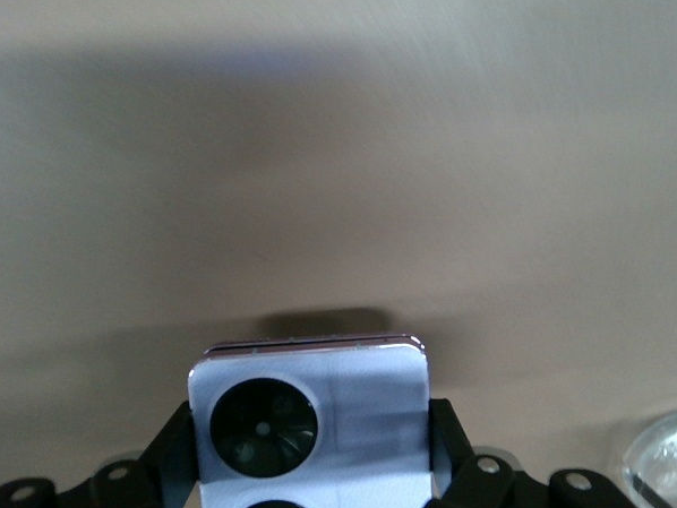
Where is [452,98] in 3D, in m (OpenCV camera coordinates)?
(0.035, -0.047, 0.133)

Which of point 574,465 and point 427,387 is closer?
point 427,387

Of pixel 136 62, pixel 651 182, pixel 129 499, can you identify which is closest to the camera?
pixel 129 499

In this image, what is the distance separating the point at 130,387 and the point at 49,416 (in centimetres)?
3.5

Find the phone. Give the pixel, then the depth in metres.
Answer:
(354, 404), 0.135 metres

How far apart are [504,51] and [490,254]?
0.07m

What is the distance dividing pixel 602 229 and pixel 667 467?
0.13 m

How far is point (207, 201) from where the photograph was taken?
141 millimetres

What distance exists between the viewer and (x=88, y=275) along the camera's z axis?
0.15 meters

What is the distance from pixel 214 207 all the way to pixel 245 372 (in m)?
0.05

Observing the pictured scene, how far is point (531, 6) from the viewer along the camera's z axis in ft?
0.41

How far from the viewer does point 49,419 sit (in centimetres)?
17.1

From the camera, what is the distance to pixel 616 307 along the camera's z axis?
16.7cm

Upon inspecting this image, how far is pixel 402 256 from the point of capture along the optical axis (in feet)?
0.50

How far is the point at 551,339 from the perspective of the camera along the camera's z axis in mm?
172

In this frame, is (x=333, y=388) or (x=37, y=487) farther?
(x=333, y=388)

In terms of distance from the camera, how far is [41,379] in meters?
0.16

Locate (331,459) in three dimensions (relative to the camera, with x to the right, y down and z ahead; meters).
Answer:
(-0.002, 0.064, 0.136)
